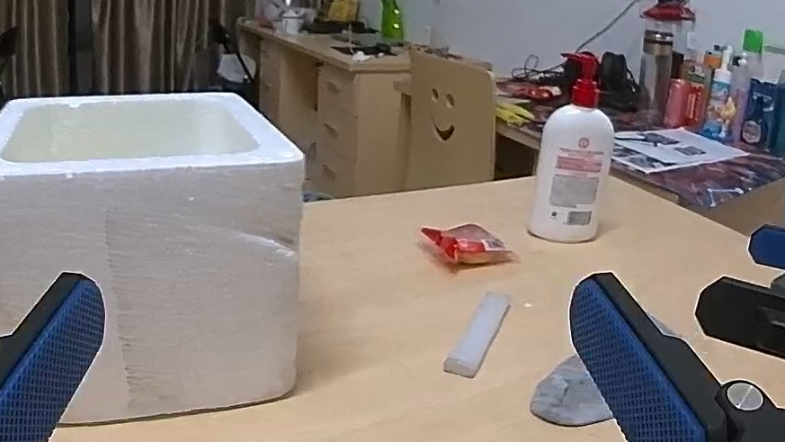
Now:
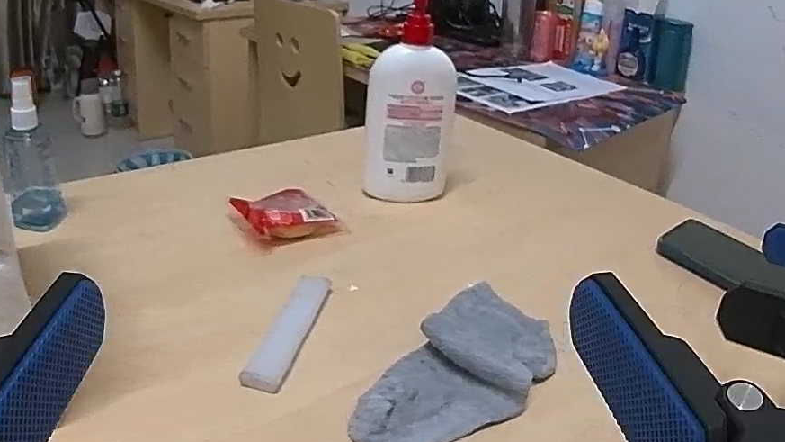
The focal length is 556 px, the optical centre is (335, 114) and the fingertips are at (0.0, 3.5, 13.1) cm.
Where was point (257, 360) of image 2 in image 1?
[459, 352]
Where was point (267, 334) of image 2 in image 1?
[464, 333]
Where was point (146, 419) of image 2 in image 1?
[365, 391]
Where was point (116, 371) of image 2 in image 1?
[335, 355]
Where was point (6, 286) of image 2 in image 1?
[293, 269]
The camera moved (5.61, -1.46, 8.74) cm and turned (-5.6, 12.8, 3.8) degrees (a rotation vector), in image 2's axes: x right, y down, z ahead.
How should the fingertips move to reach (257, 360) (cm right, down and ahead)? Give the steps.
Match in image 1: (459, 352)
Lens distortion: too large to triangulate
Estimated depth ≈ 28.9 cm
Right of the camera ≈ -4.4 cm
Down from the camera ≈ 13.9 cm
From the fingertips = (right, down, depth) - fingertips = (-4.4, 13.9, 28.9) - (0.0, 3.5, 13.1) = (-4.4, 10.4, 15.8) cm
Between the fingers? no
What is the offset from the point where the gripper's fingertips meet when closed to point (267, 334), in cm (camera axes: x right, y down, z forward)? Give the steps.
Match in image 1: (464, 333)
Lens distortion: too large to triangulate
Estimated depth ≈ 31.2 cm
Right of the camera ≈ -4.1 cm
Down from the camera ≈ 13.1 cm
From the fingertips = (right, down, depth) - fingertips = (-4.1, 13.1, 31.2) - (0.0, 3.5, 13.1) = (-4.1, 9.6, 18.1) cm
Between the fingers? no
